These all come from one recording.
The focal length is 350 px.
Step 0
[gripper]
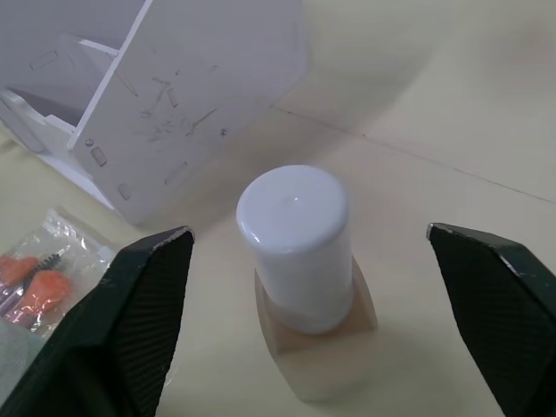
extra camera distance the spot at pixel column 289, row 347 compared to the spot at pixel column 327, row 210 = 1.1 inches
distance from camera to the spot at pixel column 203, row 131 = 9.0 inches
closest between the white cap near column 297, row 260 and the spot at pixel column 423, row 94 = the white cap near column 297, row 260
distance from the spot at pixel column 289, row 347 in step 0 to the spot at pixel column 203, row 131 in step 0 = 6.6 inches
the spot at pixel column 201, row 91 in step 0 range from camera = 8.4 inches
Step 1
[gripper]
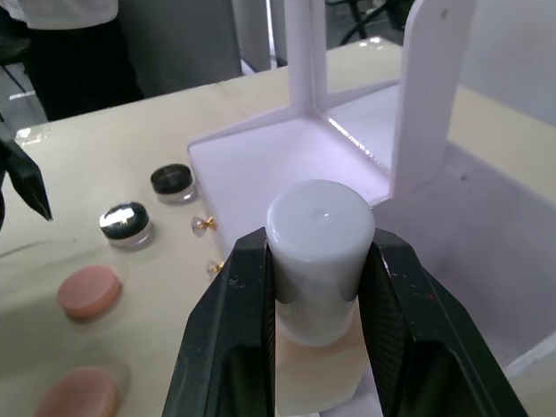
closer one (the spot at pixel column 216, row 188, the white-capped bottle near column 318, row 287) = the white-capped bottle near column 318, row 287
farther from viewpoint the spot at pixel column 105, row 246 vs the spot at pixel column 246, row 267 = the spot at pixel column 105, row 246
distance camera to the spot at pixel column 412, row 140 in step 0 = 8.9 inches
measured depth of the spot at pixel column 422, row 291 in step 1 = 2.6 inches
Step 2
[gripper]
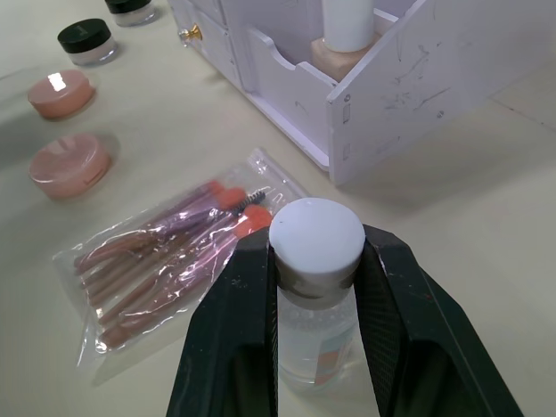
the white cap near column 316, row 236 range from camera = 3.2 inches
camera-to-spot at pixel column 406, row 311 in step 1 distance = 2.4 inches
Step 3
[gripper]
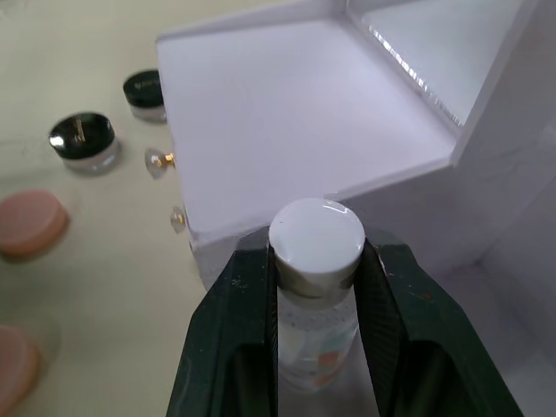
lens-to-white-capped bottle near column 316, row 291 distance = 3.3 inches
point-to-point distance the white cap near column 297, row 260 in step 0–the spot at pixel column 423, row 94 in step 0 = 8.9 inches
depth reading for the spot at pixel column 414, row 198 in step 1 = 9.0 inches
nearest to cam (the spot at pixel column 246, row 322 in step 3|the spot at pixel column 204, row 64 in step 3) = the spot at pixel column 246, row 322 in step 3
